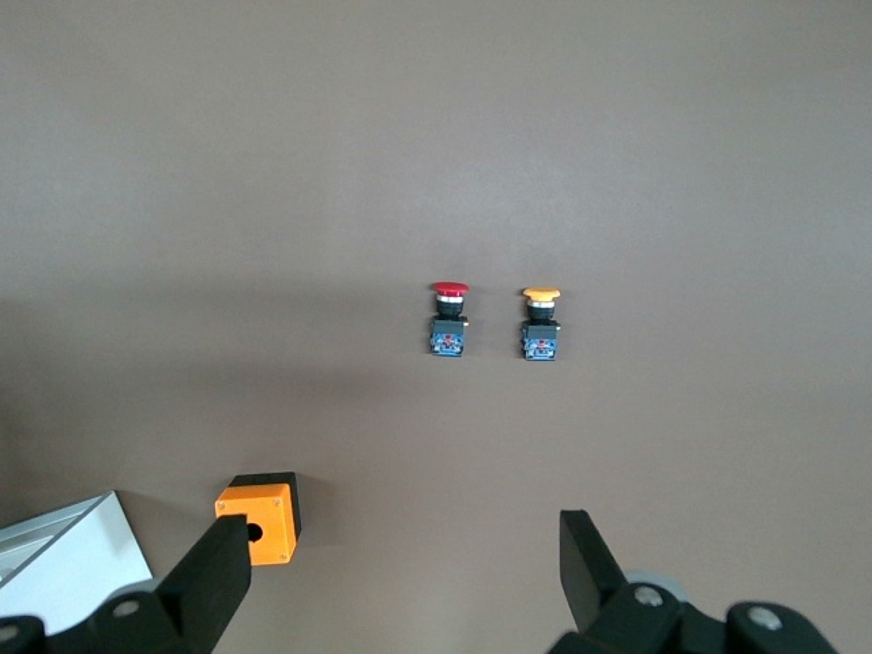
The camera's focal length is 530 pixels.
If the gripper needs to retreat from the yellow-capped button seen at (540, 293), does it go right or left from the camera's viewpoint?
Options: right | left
left
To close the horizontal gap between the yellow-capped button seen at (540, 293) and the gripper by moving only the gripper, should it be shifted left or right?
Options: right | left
right
